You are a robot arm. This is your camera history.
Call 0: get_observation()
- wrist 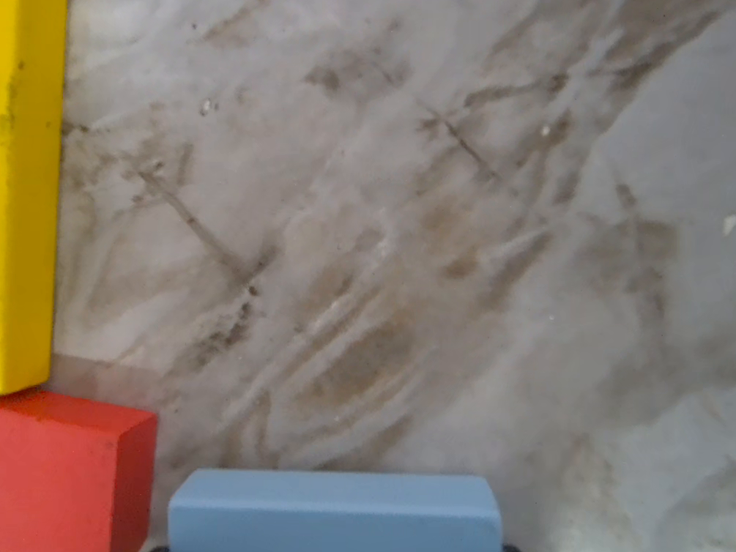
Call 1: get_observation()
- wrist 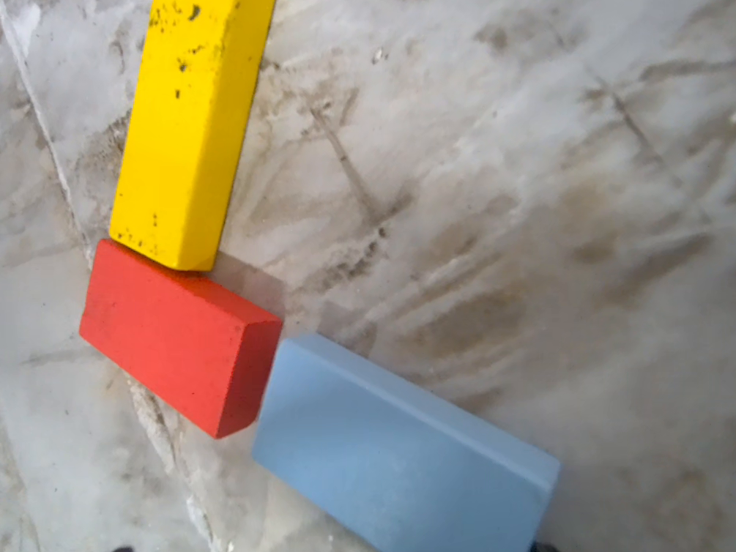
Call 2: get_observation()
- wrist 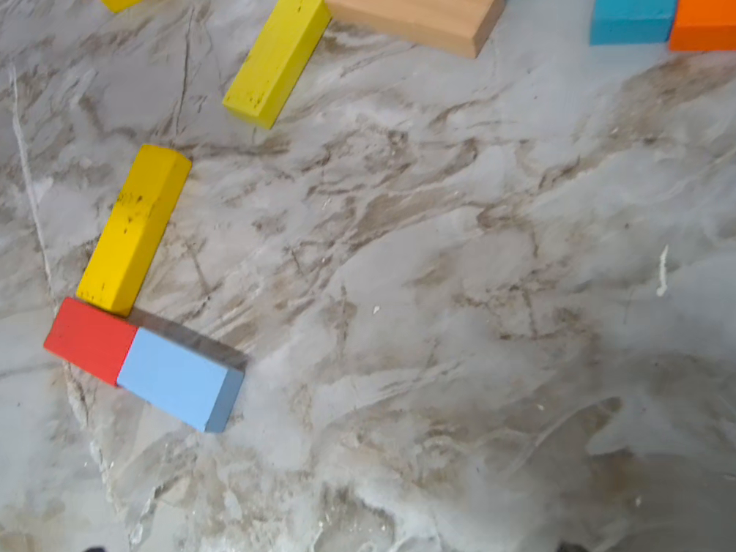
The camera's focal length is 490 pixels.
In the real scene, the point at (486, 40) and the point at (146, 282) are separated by 21.0 cm, point to point.
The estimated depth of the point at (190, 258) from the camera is 26.2 cm.
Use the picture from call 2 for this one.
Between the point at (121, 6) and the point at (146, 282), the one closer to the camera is the point at (146, 282).
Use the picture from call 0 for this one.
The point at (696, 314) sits 9.6 cm from the camera.
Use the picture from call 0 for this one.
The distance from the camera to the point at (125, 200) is 10.6 cm.
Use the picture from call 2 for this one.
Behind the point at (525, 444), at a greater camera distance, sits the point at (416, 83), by 6.3 cm.
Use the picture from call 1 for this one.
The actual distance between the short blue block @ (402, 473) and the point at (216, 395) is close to 4.9 cm.
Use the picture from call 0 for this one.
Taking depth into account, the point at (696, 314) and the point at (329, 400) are 7.1 cm apart.
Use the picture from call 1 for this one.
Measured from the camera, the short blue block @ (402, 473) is 9.4 cm away.
